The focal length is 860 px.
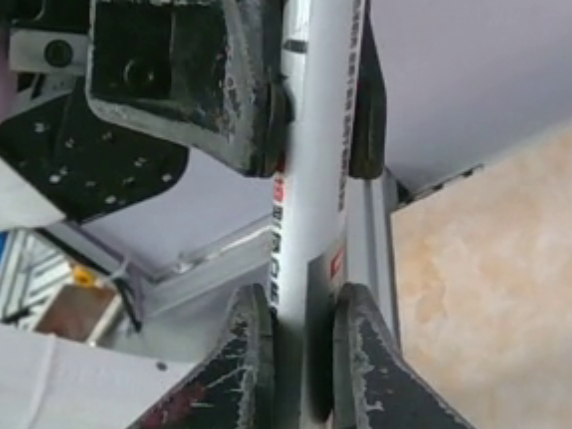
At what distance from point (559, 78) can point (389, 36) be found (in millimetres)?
150

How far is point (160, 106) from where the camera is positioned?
0.158 meters

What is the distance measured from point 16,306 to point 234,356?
1030 mm

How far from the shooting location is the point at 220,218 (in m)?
0.857

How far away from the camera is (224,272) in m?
0.852

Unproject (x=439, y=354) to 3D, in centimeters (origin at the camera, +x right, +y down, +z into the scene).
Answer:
(11.4, 10.3, 63.7)

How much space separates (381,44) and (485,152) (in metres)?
0.154

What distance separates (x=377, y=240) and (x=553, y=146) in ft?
0.547

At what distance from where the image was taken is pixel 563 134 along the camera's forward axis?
0.671 meters

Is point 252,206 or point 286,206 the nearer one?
point 286,206

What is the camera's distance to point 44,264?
107.9 centimetres

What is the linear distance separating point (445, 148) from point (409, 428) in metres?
0.707

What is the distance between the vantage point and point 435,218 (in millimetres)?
712

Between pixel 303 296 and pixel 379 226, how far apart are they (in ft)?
2.070

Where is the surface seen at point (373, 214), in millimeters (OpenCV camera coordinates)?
(78, 0, 760)

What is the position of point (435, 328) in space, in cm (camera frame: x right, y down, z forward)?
(11.4, 8.6, 65.3)

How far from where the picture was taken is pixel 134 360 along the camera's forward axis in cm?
49.4

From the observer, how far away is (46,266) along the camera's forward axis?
107.9 cm

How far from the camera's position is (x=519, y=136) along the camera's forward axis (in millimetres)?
755
